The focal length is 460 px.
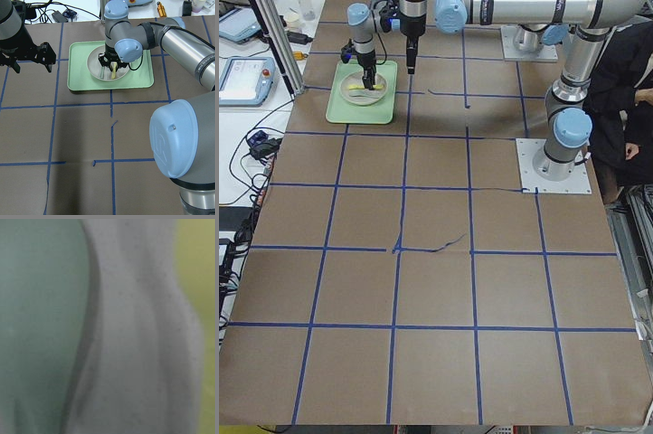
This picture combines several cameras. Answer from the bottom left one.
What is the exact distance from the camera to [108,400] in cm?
14.9

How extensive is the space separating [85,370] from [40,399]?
17 millimetres

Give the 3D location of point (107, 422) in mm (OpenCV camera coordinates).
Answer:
(0, 31, 150)

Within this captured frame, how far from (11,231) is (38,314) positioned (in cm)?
2.4

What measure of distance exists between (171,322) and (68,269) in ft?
0.12

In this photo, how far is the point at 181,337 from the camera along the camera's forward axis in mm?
141

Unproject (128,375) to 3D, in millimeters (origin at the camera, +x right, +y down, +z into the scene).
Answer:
(7, 15, 146)

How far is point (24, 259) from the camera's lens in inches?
5.03

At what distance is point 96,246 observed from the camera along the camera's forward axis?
0.452 ft

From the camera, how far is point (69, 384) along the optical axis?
14.9 centimetres

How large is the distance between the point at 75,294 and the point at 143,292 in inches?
0.83

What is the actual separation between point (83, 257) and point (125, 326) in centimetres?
2.5

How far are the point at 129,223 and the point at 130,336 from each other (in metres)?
0.03

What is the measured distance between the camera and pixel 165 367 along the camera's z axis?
14.4cm

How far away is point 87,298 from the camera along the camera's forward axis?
14.2 centimetres

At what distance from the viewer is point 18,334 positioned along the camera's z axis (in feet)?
0.42

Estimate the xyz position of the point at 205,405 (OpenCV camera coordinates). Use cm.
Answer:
(2.9, 2.4, 13.7)

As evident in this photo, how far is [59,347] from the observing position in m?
0.13
